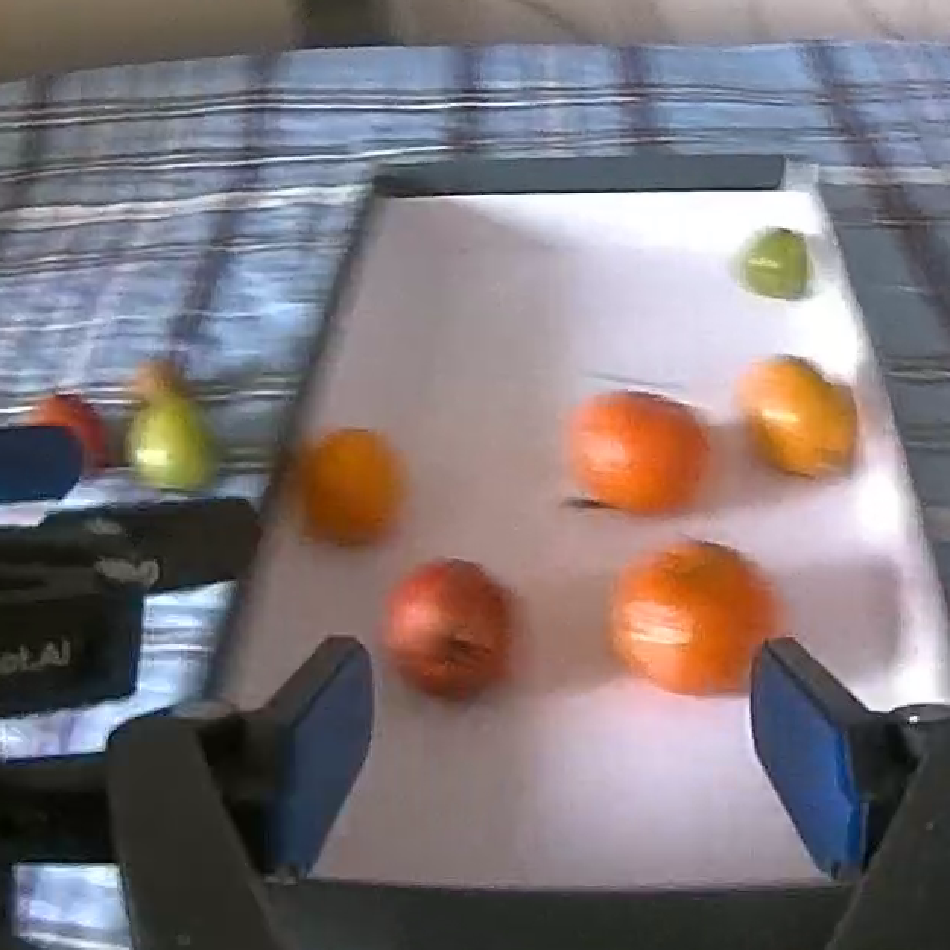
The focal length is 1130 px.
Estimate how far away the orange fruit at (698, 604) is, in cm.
27.0
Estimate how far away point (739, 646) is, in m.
0.26
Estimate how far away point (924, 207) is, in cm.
46.7
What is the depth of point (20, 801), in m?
0.08
